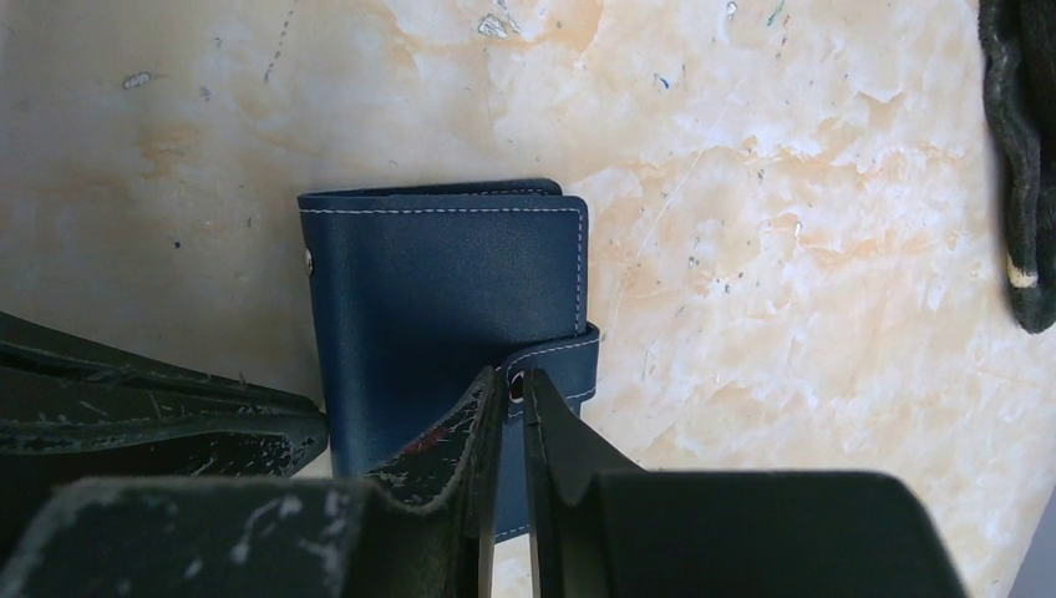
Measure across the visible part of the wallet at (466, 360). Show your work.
True span ≈ 7.8 cm
Edge pixels: (321, 374), (596, 348)
Span in pixels = √((596 - 321)² + (374 - 348)²) = 276 px
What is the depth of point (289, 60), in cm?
12.9
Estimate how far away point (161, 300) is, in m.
0.130
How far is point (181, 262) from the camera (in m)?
0.130
